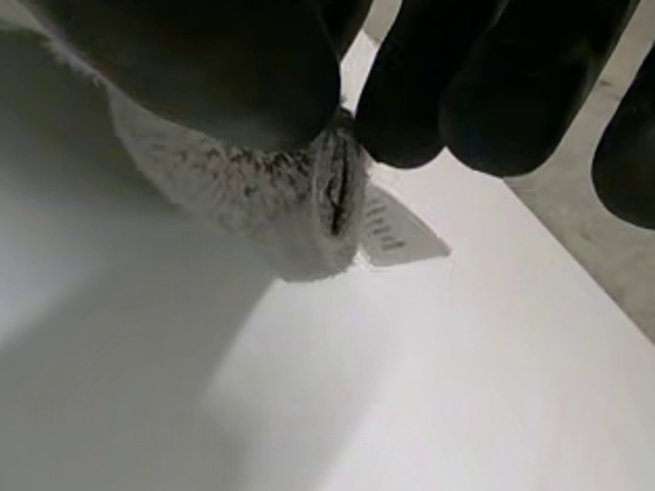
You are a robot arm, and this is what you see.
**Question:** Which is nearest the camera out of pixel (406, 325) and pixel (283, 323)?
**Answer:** pixel (283, 323)

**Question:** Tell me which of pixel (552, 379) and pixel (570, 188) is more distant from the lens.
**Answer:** pixel (570, 188)

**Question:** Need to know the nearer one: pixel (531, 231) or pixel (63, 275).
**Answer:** pixel (63, 275)

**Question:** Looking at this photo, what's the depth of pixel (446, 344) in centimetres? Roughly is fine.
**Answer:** 42

